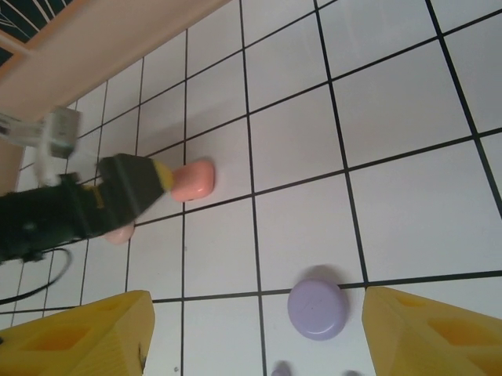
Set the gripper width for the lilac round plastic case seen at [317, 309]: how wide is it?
Width-wise, the lilac round plastic case seen at [317, 309] comes in at 5.0 centimeters.
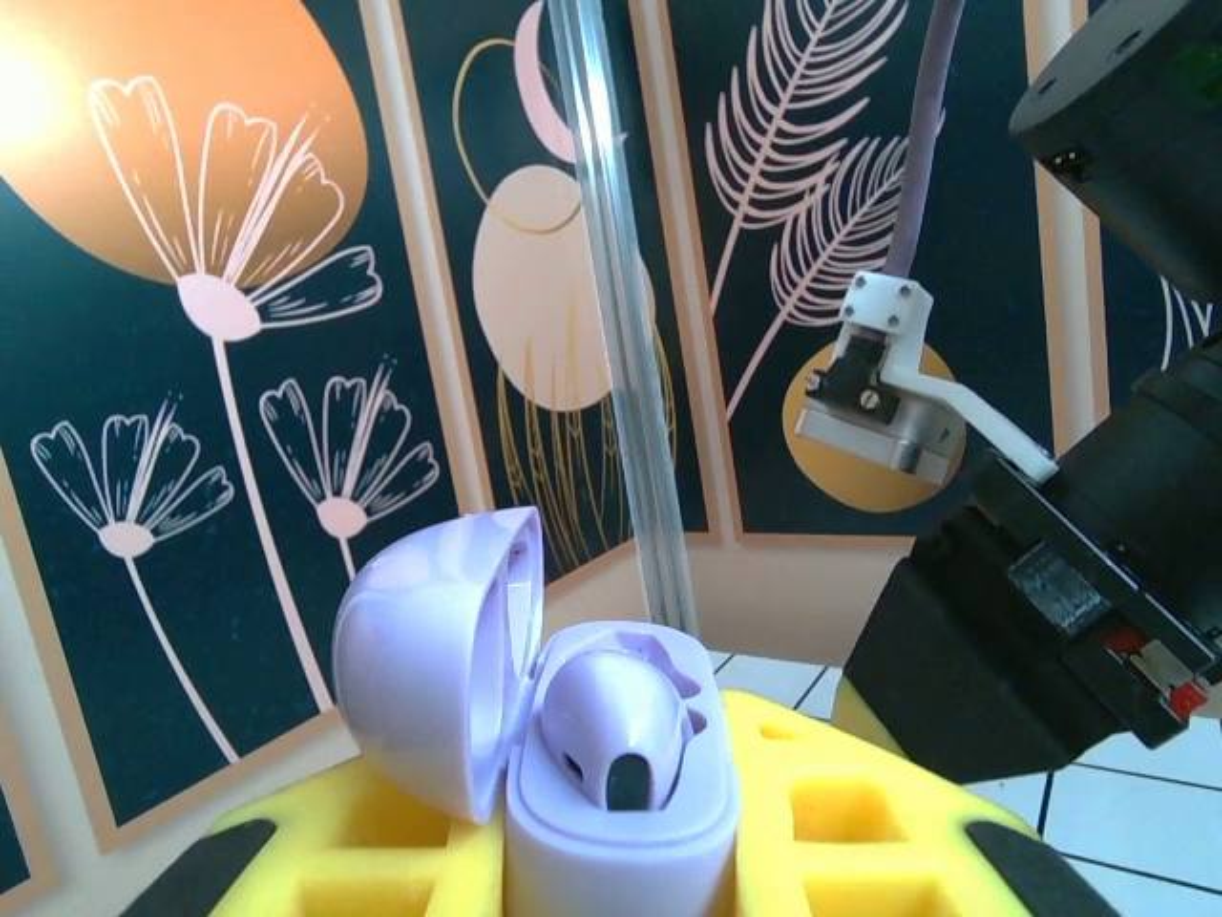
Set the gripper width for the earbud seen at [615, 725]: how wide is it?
Width-wise, the earbud seen at [615, 725] comes in at 1.4 centimeters.
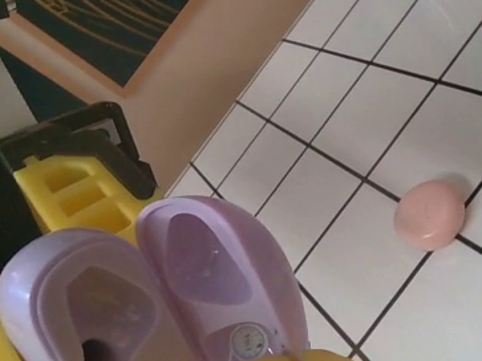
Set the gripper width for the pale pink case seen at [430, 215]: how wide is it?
Width-wise, the pale pink case seen at [430, 215] comes in at 4.9 centimeters.
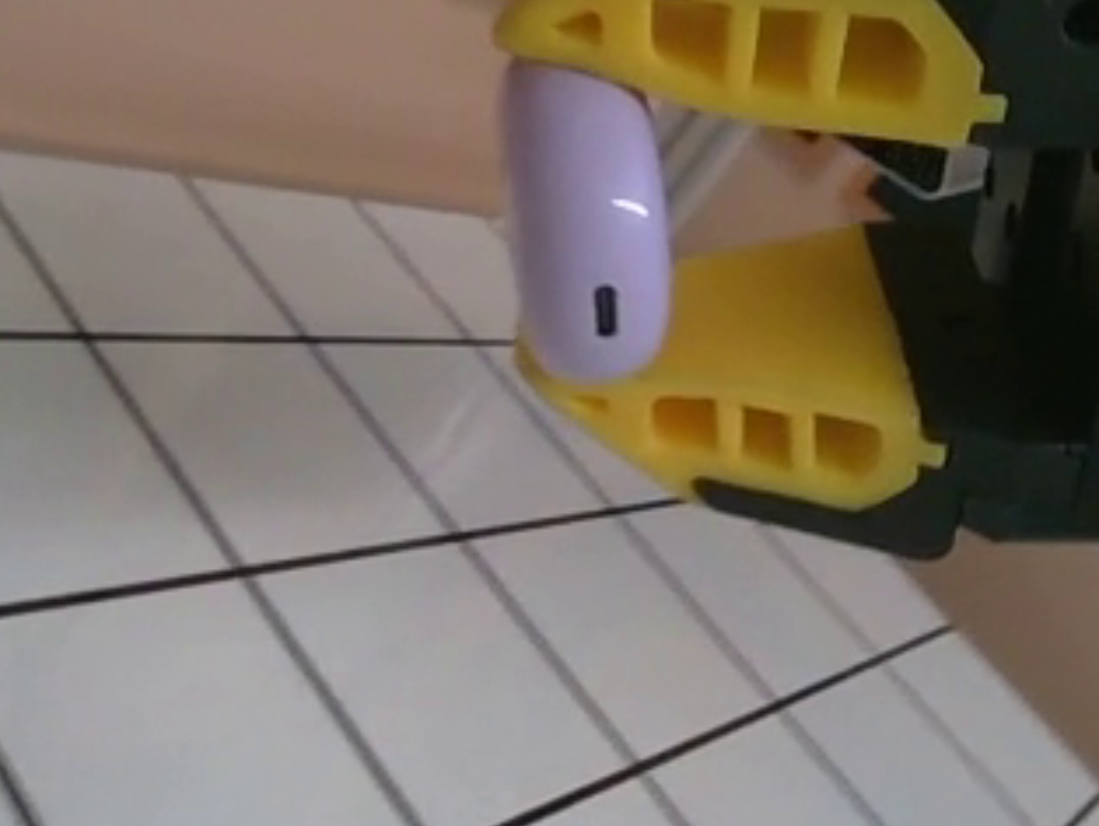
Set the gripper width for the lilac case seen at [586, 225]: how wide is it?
Width-wise, the lilac case seen at [586, 225] comes in at 2.1 centimeters.
